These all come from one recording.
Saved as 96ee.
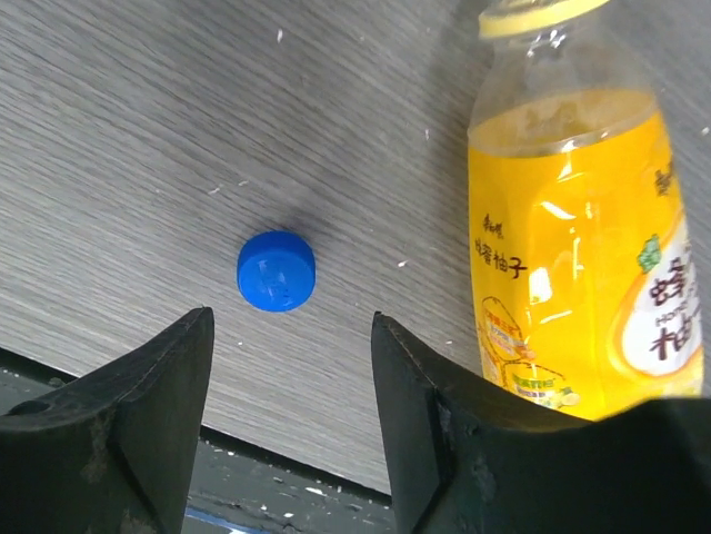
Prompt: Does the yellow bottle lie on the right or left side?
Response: right

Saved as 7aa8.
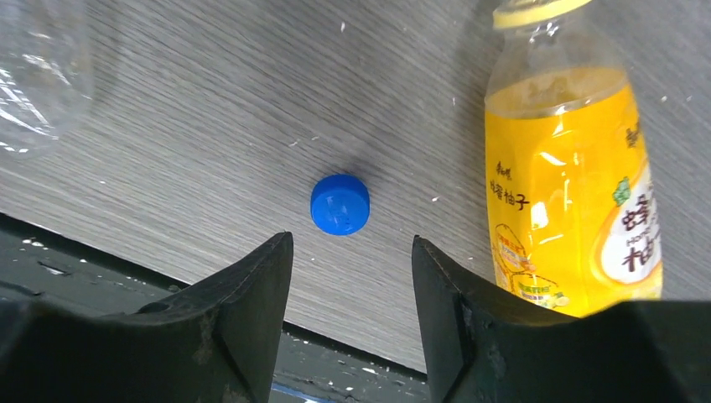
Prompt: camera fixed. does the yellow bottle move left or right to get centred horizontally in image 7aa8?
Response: left

